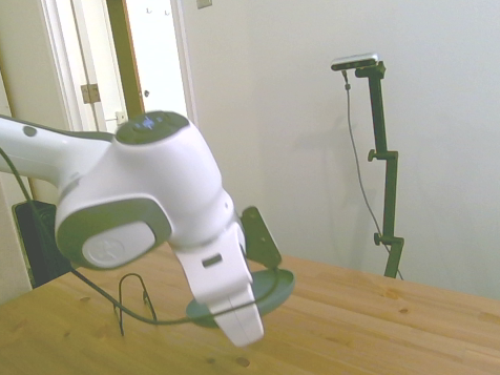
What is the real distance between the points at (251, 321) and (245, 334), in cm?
1.9
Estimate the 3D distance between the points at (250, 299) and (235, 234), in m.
0.070
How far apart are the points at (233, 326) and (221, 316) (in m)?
0.019
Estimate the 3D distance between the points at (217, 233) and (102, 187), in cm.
13.0
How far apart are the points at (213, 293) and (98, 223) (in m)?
0.137
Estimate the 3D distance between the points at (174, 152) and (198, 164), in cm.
2.8
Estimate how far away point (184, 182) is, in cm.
39.2
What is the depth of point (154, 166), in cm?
37.9
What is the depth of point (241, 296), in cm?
42.9
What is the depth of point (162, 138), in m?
0.372
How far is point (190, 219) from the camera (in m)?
0.420
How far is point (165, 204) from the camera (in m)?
0.401
